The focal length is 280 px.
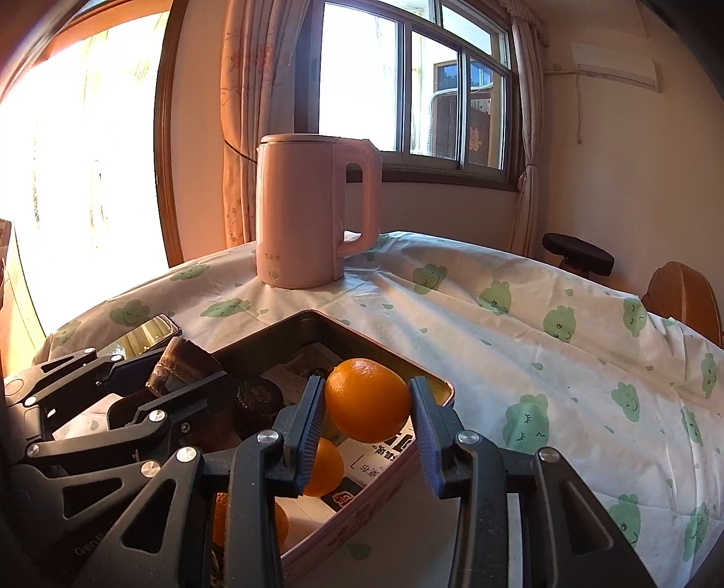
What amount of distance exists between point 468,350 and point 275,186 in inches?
11.99

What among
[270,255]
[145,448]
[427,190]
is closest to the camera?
[145,448]

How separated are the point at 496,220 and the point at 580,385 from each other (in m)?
1.97

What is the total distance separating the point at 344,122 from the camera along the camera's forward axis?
107.3 cm

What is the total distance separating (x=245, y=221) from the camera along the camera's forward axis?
33.64 inches

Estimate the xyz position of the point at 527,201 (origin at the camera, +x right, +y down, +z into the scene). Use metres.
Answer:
(1.288, -0.877, 1.802)

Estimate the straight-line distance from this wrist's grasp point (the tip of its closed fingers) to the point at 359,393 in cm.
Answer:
2.5

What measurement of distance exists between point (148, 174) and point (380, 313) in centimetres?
100.4

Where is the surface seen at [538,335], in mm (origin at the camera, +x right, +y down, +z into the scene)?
(204, 28, 280)

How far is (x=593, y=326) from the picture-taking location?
0.26 metres

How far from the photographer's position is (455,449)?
0.07m

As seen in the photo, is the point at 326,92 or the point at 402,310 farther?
the point at 326,92

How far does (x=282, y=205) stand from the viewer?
33.5 centimetres

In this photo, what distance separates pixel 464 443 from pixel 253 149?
987mm

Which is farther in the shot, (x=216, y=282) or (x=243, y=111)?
(x=243, y=111)

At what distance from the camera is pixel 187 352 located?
0.373 ft

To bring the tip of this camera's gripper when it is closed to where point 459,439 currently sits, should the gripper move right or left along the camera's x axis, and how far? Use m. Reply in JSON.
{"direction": "right", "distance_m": 0.028}

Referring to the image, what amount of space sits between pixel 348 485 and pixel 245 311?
252mm

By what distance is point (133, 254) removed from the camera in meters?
0.76

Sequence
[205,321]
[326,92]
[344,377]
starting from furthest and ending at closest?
[326,92]
[205,321]
[344,377]

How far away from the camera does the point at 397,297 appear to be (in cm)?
35.2

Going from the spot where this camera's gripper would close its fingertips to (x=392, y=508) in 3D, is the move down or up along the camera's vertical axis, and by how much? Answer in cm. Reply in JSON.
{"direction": "down", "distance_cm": 8.1}

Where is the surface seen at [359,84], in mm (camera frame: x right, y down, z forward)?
(-25, -1098, 1009)

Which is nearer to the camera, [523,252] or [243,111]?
[243,111]

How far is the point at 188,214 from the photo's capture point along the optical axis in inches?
32.08

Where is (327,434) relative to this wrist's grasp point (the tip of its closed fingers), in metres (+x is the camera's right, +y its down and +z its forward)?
(-0.028, 0.051, 0.053)

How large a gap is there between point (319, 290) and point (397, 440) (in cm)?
25.5
